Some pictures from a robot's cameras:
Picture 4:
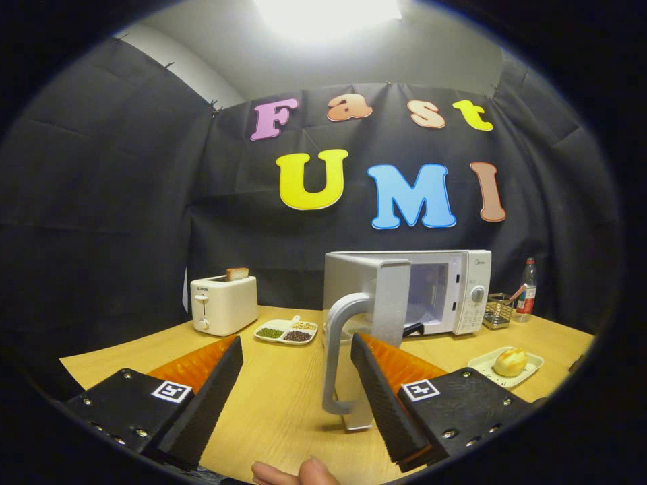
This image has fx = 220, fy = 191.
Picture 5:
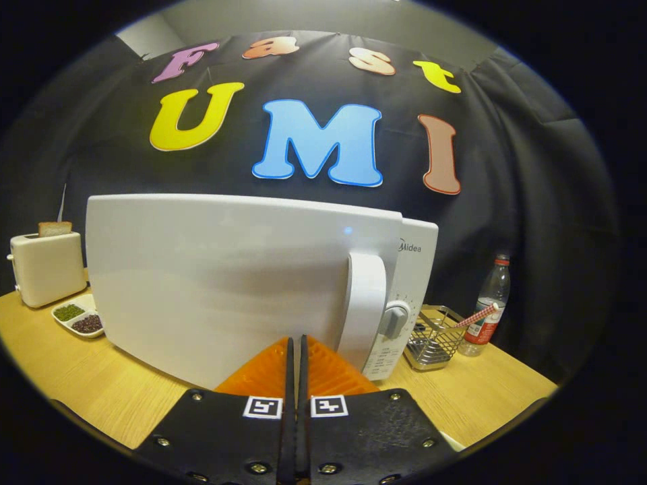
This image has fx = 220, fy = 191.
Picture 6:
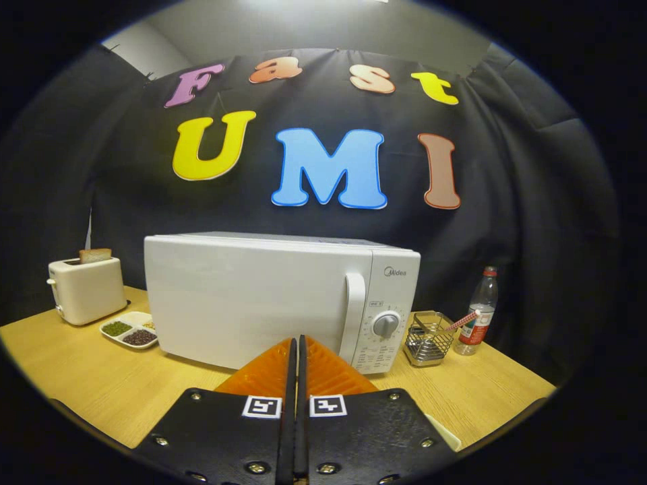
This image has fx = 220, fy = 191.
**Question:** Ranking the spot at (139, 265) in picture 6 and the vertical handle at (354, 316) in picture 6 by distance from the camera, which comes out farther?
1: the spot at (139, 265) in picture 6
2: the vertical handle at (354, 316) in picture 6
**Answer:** 1: the spot at (139, 265) in picture 6

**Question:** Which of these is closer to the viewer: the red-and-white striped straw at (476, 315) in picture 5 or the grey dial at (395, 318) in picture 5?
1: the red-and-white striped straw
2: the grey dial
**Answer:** 2: the grey dial

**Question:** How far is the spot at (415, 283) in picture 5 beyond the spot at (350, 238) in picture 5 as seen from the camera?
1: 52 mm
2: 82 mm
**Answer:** 1: 52 mm

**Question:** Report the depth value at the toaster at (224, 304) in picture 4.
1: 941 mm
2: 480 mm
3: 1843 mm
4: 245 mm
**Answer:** 2: 480 mm

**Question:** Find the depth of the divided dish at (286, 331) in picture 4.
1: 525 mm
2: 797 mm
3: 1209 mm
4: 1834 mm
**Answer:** 1: 525 mm

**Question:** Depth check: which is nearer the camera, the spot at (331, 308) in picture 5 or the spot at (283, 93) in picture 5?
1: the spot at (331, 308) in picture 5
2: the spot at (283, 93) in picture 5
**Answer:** 1: the spot at (331, 308) in picture 5

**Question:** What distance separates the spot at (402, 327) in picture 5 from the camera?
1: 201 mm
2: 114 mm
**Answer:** 1: 201 mm

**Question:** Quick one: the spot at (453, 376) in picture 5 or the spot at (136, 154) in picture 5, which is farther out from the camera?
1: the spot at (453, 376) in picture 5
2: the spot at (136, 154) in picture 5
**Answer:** 2: the spot at (136, 154) in picture 5

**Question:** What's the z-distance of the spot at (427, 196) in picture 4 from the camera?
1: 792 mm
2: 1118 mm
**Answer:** 1: 792 mm

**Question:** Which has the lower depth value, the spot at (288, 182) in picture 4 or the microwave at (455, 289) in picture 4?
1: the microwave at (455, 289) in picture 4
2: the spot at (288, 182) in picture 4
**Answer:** 1: the microwave at (455, 289) in picture 4

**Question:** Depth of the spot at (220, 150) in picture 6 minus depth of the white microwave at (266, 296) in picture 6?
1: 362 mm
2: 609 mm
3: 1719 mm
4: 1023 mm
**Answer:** 1: 362 mm

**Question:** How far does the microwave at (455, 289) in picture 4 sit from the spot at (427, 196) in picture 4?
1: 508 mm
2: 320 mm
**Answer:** 1: 508 mm

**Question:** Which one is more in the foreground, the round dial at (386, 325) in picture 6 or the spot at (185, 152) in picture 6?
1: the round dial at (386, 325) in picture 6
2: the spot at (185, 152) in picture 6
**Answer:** 1: the round dial at (386, 325) in picture 6

